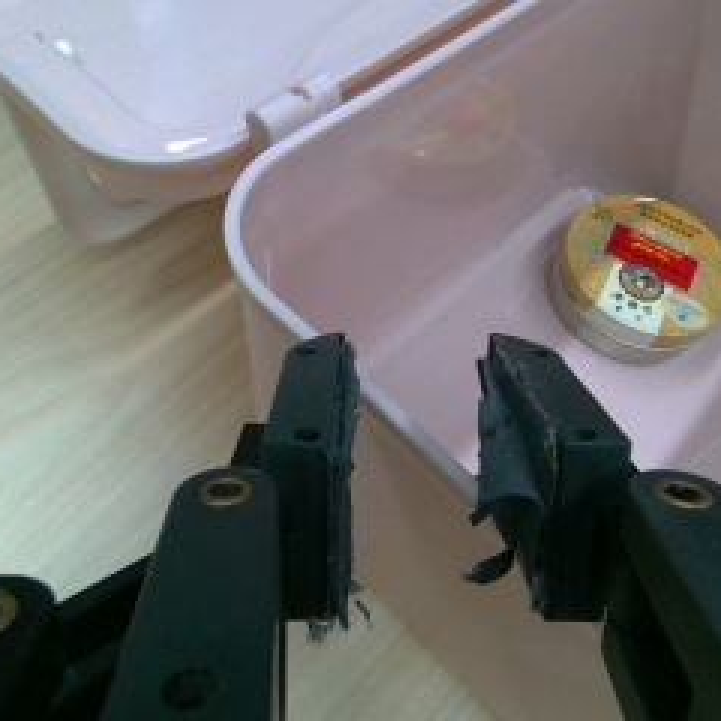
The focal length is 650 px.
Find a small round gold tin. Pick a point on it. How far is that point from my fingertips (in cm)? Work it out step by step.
Where the fingertips would meet: at (418, 403), depth ≈ 11.4 cm
Small round gold tin: at (641, 268), depth ≈ 25.7 cm
Ahead = object depth − fingertip depth = 25.7 − 11.4 = 14.3 cm
Right of the fingertips ≈ 10.0 cm
Down from the fingertips ≈ -4.4 cm
Straight-line distance = √(ahead² + right² + down²) = √(14.3² + 10.0² + (-4.4)²) = 18.0 cm
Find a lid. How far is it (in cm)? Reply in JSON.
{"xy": [145, 73], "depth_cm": 18.3}
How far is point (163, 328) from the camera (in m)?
0.251
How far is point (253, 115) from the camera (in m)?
0.131
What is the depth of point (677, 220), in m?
0.270
